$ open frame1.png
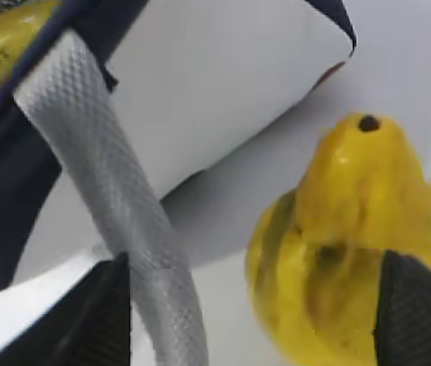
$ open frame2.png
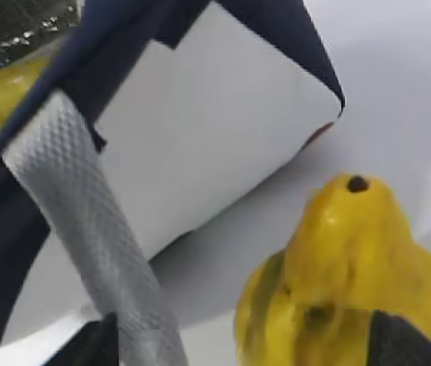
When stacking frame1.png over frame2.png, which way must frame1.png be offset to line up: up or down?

down

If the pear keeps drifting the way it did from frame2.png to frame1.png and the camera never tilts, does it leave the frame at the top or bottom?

top

